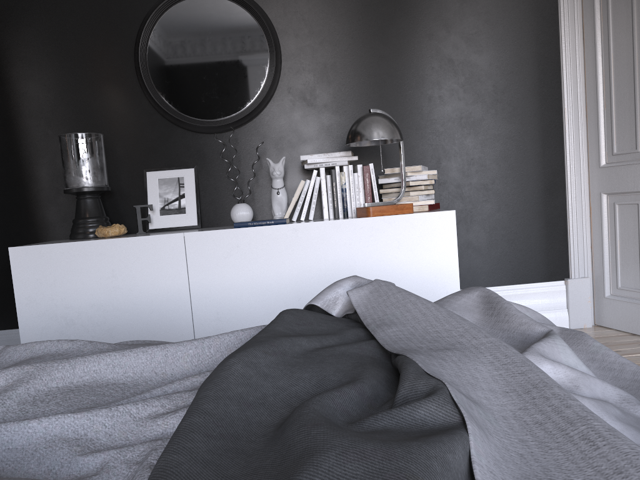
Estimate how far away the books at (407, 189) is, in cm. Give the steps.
Edge pixels: (379, 192), (433, 187)
Actual size ~ 33.6 cm
Size in the image = sqrt((433 - 379)**2 + (192 - 187)**2) = 54 px
Focal length ~ 550 px
Depth = focal length * actual size / size in the image = 550 * 33.6 / 54 = 342.2 cm
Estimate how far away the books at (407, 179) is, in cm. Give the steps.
Edge pixels: (378, 181), (437, 176)
Actual size ~ 36.5 cm
Size in the image = sqrt((437 - 378)**2 + (181 - 176)**2) = 59 px
Depth = focal length * actual size / size in the image = 550 * 36.5 / 59 = 340.3 cm
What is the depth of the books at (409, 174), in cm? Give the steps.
Edge pixels: (379, 177), (436, 174)
Actual size ~ 35.6 cm
Size in the image = sqrt((436 - 379)**2 + (177 - 174)**2) = 57 px
Depth = focal length * actual size / size in the image = 550 * 35.6 / 57 = 343.5 cm
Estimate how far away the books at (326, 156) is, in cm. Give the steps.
Edge pixels: (300, 158), (352, 153)
Actual size ~ 31.8 cm
Size in the image = sqrt((352 - 300)**2 + (158 - 153)**2) = 52 px
Depth = focal length * actual size / size in the image = 550 * 31.8 / 52 = 336.3 cm
